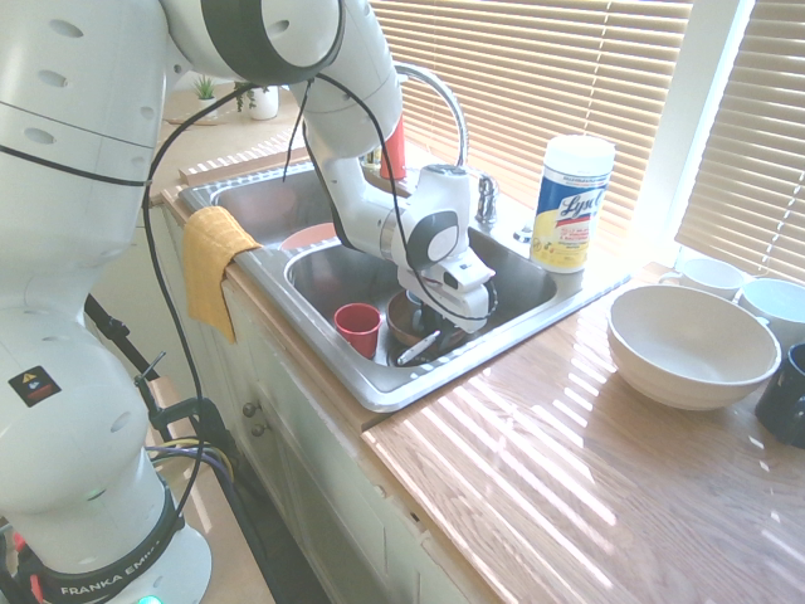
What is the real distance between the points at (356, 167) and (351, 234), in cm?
9.6
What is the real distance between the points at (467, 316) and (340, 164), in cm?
30.8
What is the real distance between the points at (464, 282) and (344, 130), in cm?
33.1
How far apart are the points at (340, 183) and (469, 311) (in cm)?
28.0
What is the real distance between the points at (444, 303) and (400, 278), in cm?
12.2
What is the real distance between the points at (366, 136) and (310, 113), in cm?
6.1
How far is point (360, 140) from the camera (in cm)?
51.2
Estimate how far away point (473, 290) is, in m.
0.779
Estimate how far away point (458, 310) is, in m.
0.806
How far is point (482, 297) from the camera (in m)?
0.783
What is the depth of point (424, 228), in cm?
66.4
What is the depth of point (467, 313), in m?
0.783
